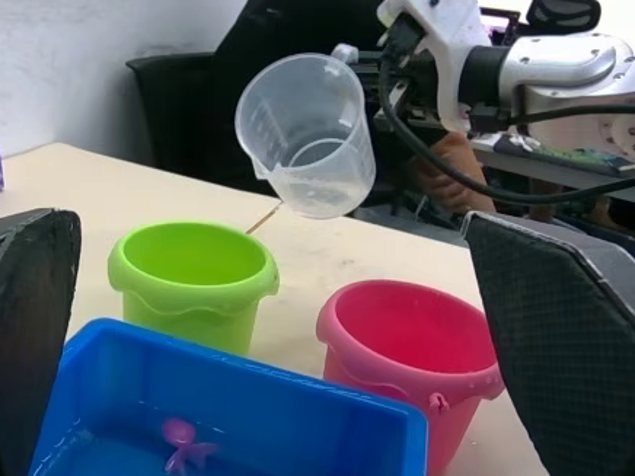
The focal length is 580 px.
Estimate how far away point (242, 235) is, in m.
0.408
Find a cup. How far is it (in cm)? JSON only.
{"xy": [309, 133], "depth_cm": 42.6}
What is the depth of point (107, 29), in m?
0.953
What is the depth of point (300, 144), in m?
0.432
